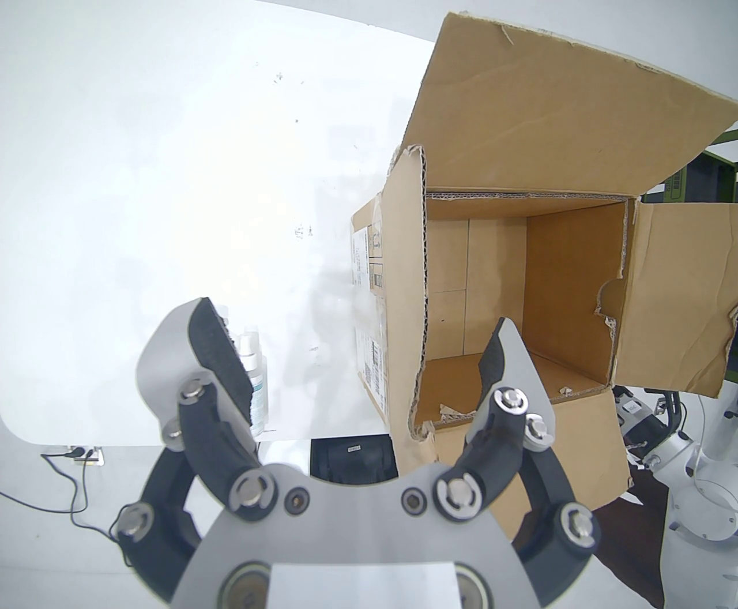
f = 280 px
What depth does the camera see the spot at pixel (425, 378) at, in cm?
39.2 centimeters
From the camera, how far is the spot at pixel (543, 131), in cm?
21.5 centimeters
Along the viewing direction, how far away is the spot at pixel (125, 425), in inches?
14.4 inches
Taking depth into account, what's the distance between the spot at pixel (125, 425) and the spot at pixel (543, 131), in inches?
23.2 inches
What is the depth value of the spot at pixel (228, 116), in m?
0.332 meters
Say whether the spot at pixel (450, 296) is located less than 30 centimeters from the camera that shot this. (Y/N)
N
